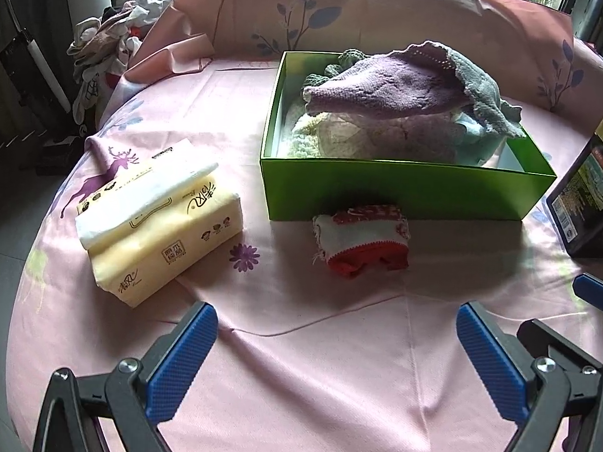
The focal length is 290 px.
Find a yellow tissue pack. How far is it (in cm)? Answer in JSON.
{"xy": [157, 215], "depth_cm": 17.0}
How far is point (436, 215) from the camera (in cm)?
25.8
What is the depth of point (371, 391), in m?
0.167
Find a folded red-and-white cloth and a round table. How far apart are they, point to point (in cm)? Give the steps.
Folded red-and-white cloth: pixel (363, 239), depth ~ 20.3 cm
Round table: pixel (321, 408), depth ~ 15.4 cm
Offset in the image plane ~ 11.0 cm
Depth offset = 20.3 - 15.4 = 4.9 cm
Distance = sqrt(offset in the image plane**2 + depth offset**2) = sqrt(11.0**2 + 4.9**2) = 12.0 cm
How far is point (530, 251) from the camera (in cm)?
25.3
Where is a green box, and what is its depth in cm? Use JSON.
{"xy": [400, 190], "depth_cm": 22.3}
